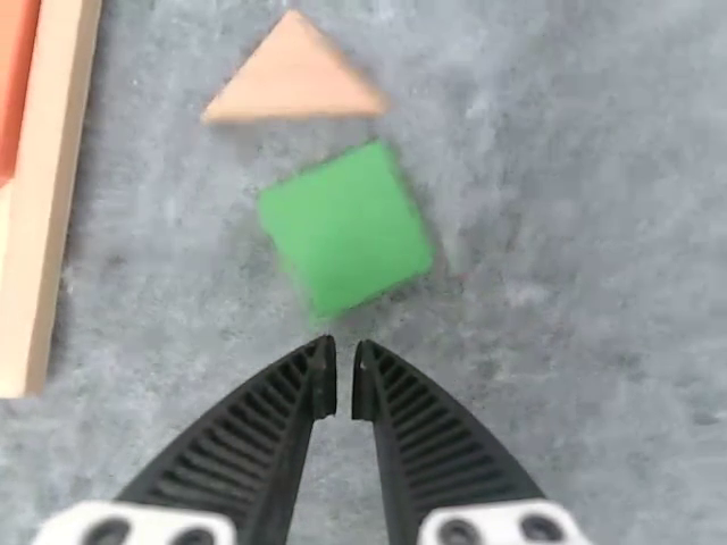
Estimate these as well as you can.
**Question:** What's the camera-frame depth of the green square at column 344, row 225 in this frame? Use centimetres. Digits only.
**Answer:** 13.0

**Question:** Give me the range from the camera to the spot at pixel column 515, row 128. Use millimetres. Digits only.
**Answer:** 143

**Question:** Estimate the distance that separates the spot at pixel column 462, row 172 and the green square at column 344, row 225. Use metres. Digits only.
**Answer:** 0.038

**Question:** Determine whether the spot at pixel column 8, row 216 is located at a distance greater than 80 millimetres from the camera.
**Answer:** yes

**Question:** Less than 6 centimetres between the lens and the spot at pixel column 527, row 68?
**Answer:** no

